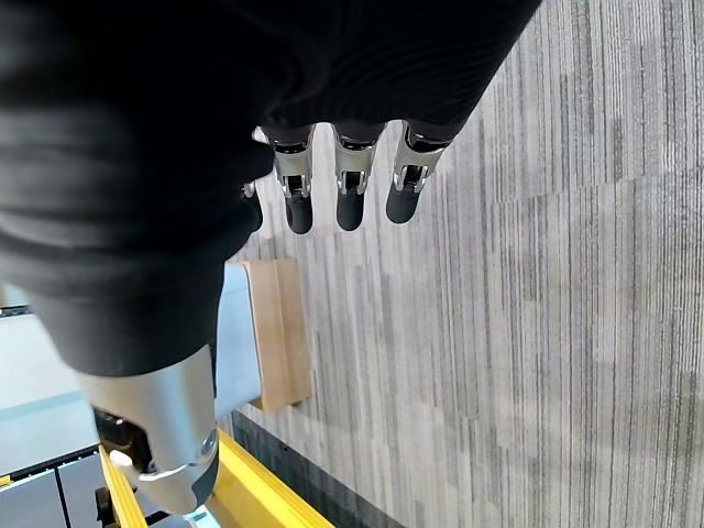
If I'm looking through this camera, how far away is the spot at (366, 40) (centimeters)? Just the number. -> 6.3
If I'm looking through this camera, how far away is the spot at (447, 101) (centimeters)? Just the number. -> 8.4
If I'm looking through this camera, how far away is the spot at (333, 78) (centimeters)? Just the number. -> 7.0
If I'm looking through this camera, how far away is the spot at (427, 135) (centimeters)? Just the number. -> 11.4
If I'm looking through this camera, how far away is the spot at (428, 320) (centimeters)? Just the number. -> 70.2
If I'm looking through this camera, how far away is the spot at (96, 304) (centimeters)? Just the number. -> 5.5
